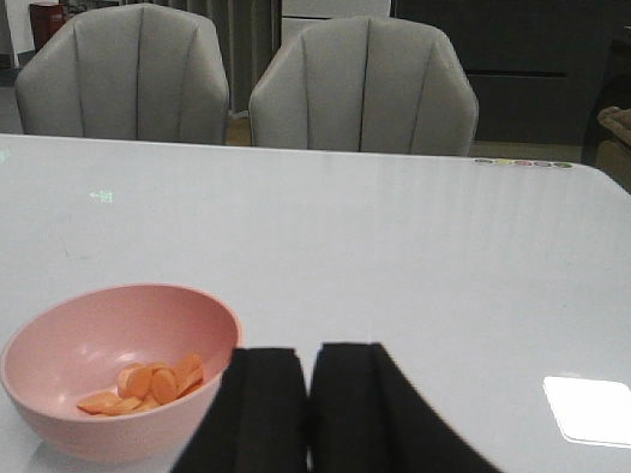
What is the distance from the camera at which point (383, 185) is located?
776 mm

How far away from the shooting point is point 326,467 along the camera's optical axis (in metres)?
0.085

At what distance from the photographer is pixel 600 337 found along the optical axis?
47.9cm

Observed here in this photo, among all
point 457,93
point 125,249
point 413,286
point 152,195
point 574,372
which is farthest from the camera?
point 457,93

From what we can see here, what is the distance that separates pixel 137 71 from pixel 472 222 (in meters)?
0.997

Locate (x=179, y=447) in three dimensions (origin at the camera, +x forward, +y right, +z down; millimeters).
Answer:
(349, -80, 124)

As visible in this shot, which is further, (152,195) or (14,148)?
(14,148)

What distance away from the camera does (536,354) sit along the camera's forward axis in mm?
452

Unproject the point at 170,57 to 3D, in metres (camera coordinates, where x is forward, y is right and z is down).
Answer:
(1.342, -0.331, -0.411)

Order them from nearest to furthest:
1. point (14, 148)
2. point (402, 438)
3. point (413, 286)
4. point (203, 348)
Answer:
point (402, 438) < point (203, 348) < point (413, 286) < point (14, 148)

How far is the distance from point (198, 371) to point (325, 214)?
0.325 m

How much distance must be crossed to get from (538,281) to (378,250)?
0.151 meters

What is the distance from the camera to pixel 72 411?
1.196ft

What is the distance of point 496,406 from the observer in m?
0.398

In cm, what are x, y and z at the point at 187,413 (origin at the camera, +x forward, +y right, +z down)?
(32.2, -7.0, 9.6)

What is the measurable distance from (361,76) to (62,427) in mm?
1151

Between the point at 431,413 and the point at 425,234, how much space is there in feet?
1.835

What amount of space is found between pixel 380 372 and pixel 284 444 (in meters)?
0.025

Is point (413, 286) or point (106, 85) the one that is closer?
point (413, 286)

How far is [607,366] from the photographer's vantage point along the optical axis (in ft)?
1.458

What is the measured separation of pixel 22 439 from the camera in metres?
0.349

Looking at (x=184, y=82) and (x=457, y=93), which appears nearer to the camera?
(x=457, y=93)

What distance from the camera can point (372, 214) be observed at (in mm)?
687
